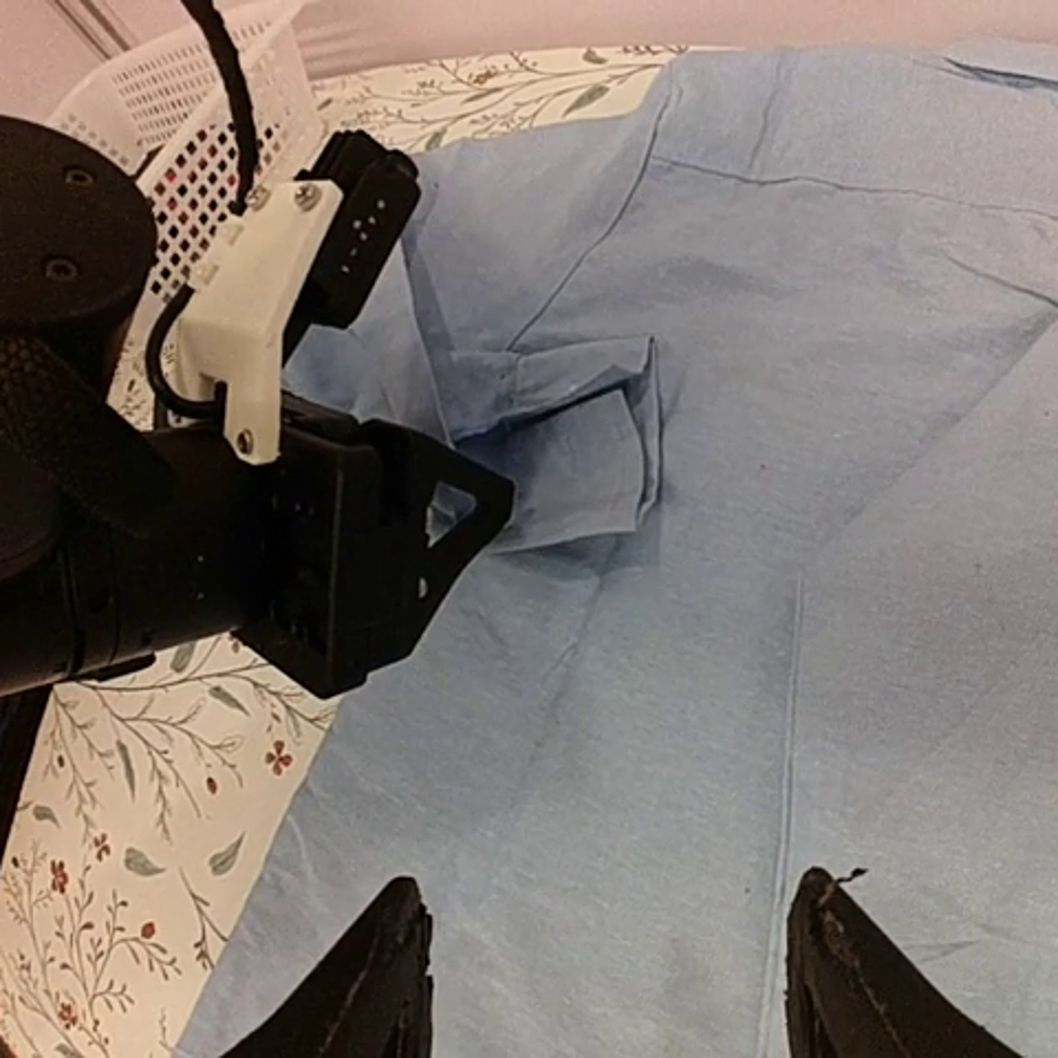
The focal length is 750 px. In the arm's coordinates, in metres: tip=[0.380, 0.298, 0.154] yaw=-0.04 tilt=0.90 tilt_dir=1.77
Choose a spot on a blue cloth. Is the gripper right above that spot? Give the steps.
Blue cloth: at (929, 611)
Going straight down, the gripper lands at: (738, 868)
Offset right in the picture ≈ 0.070 m
Offset up in the picture ≈ 0.077 m
Picture right, in the arm's axes = (cos(yaw), sin(yaw)) = (cos(-0.04), sin(-0.04)) = (0.999, -0.040)
Picture up, in the arm's axes = (-sin(yaw), cos(yaw)) = (0.040, 0.999)
Move = offset right · picture right + offset up · picture up = 0.070 · (0.999, -0.040) + 0.077 · (0.040, 0.999) = (0.073, 0.074) m
Goal = tip + move = (0.380, 0.298) + (0.073, 0.074) = (0.453, 0.372) m
Distance to move = √(0.073² + 0.074²) = 0.104 m
Lined up (within 0.02 m)? 0.104 ≥ 0.02, so no
